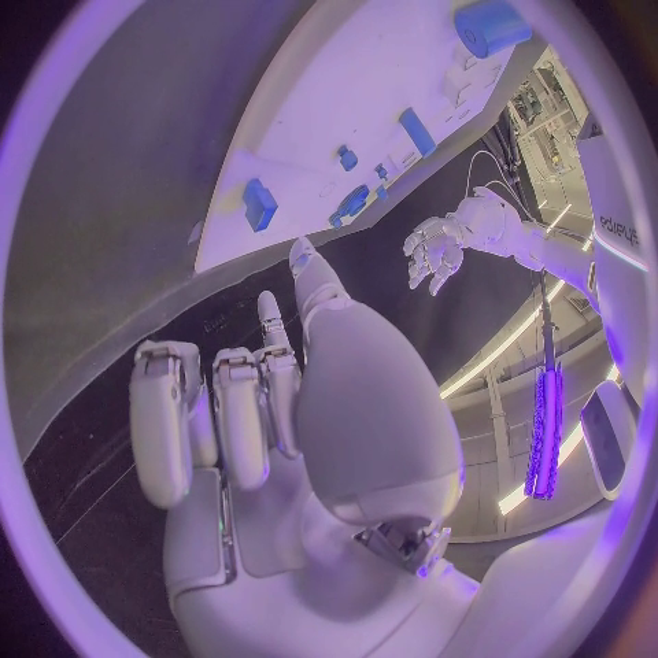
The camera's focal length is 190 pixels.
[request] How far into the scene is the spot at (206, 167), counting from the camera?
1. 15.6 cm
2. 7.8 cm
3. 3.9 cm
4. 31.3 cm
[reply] 2
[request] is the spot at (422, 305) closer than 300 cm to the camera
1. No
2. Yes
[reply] 2
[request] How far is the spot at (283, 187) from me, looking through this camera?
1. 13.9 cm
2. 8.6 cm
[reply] 1
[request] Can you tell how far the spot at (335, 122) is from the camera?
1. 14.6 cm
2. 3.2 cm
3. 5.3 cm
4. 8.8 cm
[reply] 4
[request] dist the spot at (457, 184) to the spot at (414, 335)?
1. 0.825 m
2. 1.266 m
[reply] 1
